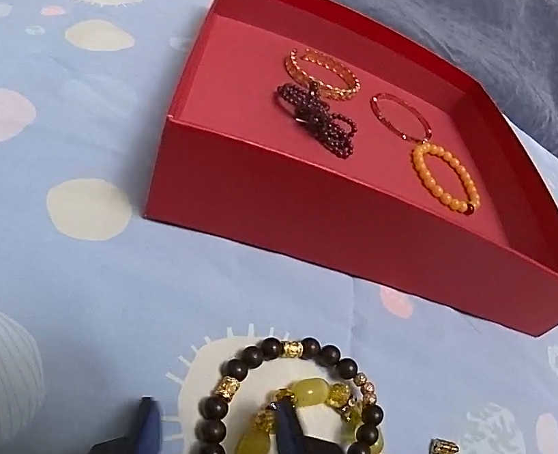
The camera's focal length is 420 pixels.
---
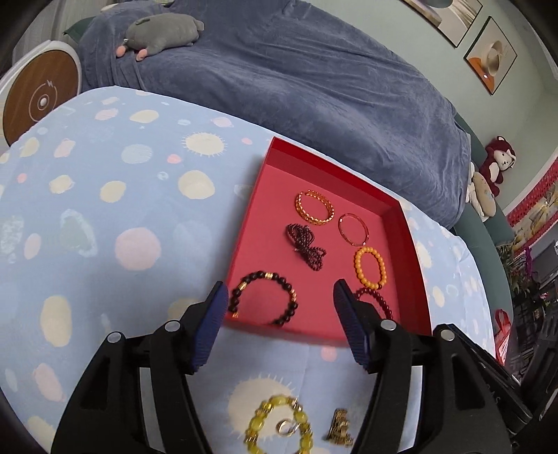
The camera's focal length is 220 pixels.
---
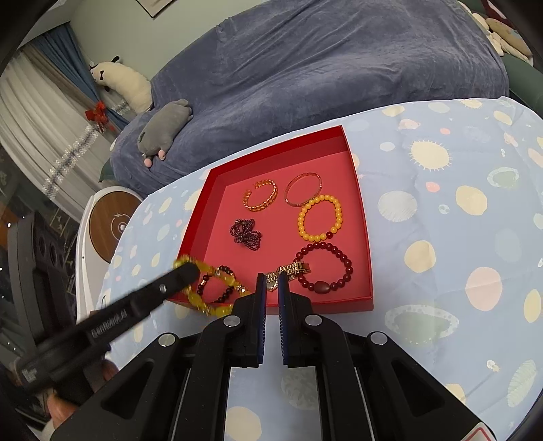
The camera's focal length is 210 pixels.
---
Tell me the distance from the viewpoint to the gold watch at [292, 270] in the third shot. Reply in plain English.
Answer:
Estimated at 22.1 centimeters.
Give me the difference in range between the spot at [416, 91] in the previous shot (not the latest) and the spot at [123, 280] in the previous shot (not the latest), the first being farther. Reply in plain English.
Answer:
Around 83.3 centimeters, I think.
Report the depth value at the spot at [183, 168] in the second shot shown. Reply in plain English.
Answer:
Close to 24.7 centimeters.
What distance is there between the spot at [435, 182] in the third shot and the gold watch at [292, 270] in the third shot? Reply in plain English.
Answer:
That's roughly 20.7 centimeters.
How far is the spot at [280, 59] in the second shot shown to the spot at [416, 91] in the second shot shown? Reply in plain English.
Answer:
About 90.3 centimeters, straight-line.
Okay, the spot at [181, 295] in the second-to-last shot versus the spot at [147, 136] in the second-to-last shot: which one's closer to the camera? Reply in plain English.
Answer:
The spot at [181, 295] in the second-to-last shot is nearer the lens.
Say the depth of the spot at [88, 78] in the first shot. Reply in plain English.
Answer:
The camera is 20.5 centimeters from the spot at [88, 78] in the first shot.
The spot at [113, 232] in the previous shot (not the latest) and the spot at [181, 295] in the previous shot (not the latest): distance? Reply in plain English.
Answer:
The distance is about 9.5 centimeters.
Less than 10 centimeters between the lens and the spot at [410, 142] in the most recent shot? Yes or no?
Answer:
no
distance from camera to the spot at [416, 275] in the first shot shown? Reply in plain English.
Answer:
Somewhere near 18.0 centimeters.
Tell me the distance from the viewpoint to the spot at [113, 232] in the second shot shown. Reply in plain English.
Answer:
It's 16.5 centimeters away.
